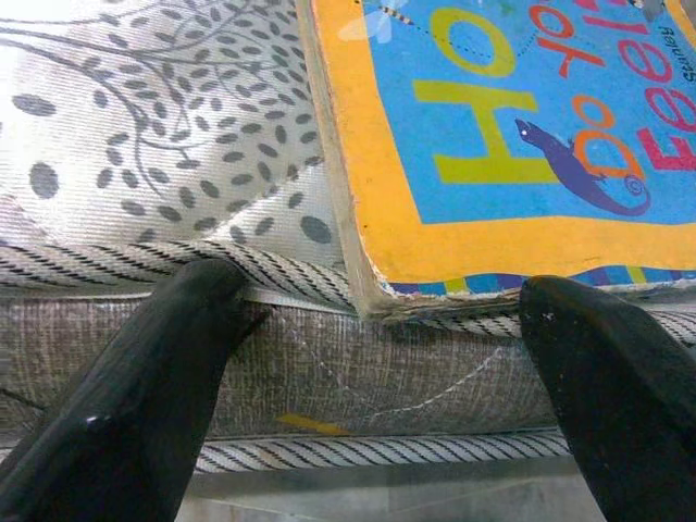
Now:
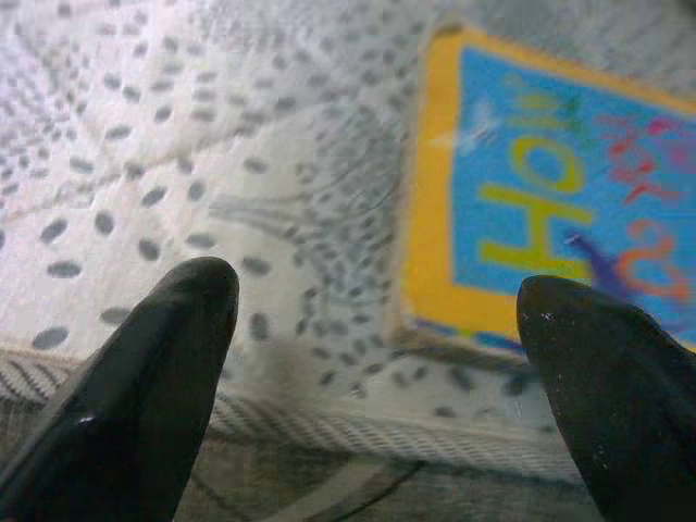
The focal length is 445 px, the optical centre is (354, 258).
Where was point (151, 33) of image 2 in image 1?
out of view
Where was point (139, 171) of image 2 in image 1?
out of view
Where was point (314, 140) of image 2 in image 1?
out of view
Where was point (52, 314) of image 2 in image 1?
out of view
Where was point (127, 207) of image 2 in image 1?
out of view
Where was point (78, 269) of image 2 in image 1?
out of view
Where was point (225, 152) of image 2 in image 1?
out of view
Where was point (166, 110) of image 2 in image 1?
out of view
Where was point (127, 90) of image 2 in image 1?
out of view
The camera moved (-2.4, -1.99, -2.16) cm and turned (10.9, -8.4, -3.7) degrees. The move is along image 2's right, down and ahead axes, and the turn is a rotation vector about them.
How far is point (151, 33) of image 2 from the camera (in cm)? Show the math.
In image 1: out of view, so can't triangulate
Estimated depth: about 18.9 cm
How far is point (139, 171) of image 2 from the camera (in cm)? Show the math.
In image 1: out of view, so can't triangulate
Estimated depth: about 14.8 cm
